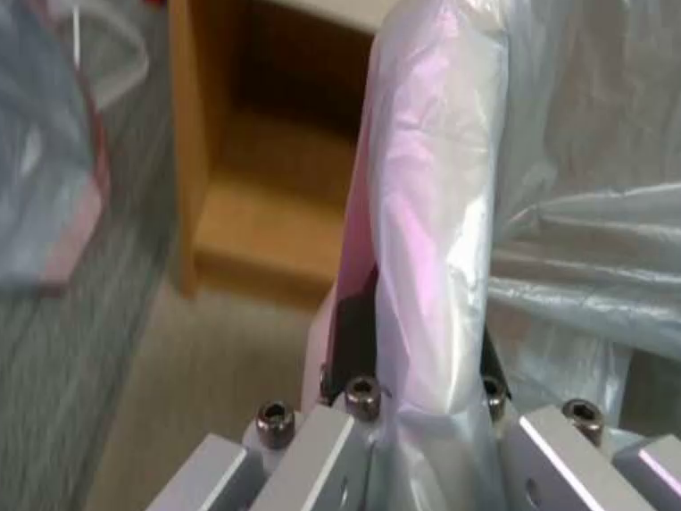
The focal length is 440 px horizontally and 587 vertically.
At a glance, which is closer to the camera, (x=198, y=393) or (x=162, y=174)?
(x=198, y=393)

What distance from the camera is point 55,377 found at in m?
0.422

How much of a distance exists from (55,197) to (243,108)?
23.2 centimetres

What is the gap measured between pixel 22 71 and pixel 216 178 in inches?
8.12

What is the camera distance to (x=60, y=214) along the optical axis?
46.0 centimetres

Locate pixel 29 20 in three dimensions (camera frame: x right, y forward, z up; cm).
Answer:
(-33.8, 49.5, 19.2)

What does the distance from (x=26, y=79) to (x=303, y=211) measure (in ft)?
0.994

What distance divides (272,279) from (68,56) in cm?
31.4

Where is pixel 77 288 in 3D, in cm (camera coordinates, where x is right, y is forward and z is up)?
(-28.1, 47.6, -2.6)

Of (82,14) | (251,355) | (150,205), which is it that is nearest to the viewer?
(251,355)

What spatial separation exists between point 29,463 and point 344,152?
16.48 inches

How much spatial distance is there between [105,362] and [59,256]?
0.307 feet

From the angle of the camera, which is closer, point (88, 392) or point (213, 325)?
point (88, 392)

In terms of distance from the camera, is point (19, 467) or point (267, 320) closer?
point (19, 467)

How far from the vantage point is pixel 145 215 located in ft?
1.800

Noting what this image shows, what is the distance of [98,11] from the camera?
73.2 centimetres

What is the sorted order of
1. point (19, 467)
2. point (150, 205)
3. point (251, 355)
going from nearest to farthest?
point (19, 467) → point (251, 355) → point (150, 205)

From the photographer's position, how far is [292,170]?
1.799ft

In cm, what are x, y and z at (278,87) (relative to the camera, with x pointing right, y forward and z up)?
(-8.8, 63.3, 17.9)

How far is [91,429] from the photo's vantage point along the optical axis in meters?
0.407

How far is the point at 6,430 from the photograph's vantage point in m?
0.388

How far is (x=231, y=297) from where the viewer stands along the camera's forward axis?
0.513 meters

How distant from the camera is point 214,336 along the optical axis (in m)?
0.484
